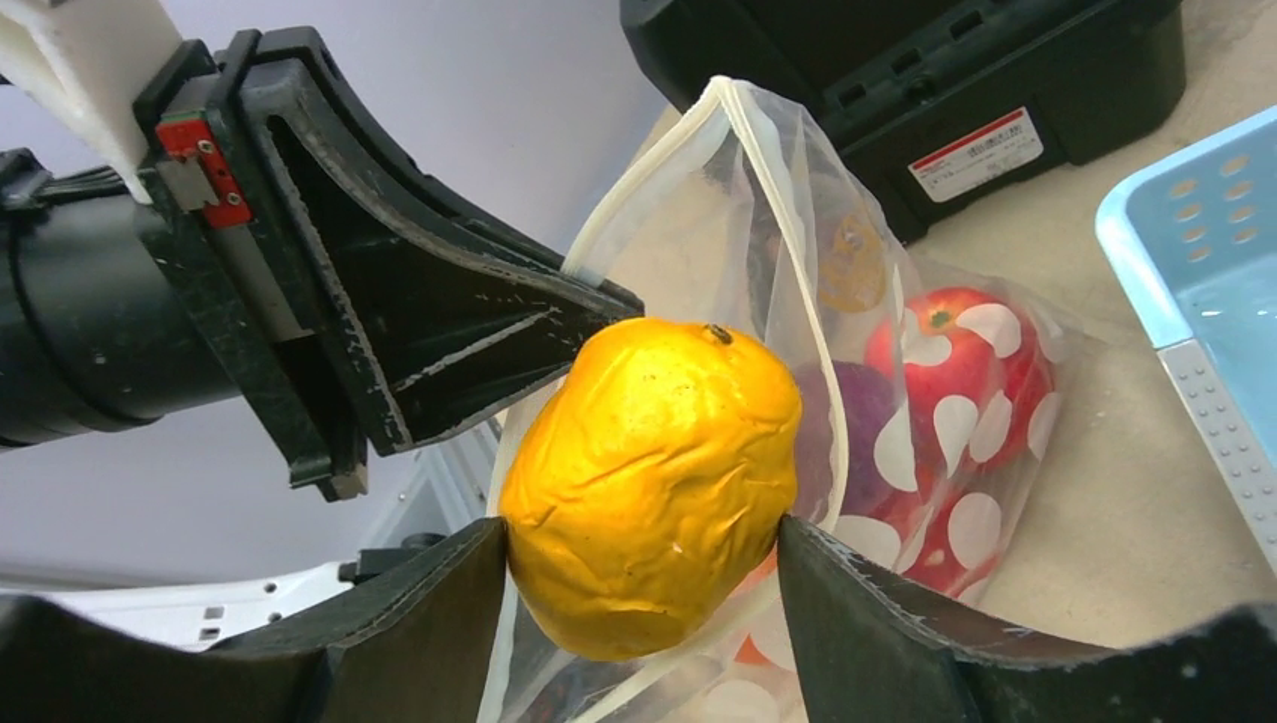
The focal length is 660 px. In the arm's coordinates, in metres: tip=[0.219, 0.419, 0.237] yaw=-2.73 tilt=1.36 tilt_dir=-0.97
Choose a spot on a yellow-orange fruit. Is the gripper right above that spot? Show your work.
Yellow-orange fruit: pixel (657, 482)
Spot straight below the gripper: (639, 530)
Gap right in the picture: about 0.022 m
Gap up in the picture: about 0.000 m
Picture right, in the arm's axes = (cos(yaw), sin(yaw)) = (cos(-2.73), sin(-2.73)) = (-0.916, -0.400)
Picture up, in the arm's axes = (-sin(yaw), cos(yaw)) = (0.400, -0.916)
Move = gap right * picture right + gap up * picture up = 0.022 * (-0.916, -0.400) + 0.000 * (0.400, -0.916) = (-0.020, -0.009) m
Goal = tip + move = (0.219, 0.419) + (-0.020, -0.009) = (0.199, 0.410) m
Distance to move = sqrt((-0.020)^2 + (-0.009)^2) = 0.022 m
Lined up (within 0.02 m)? 0.022 >= 0.02, so no
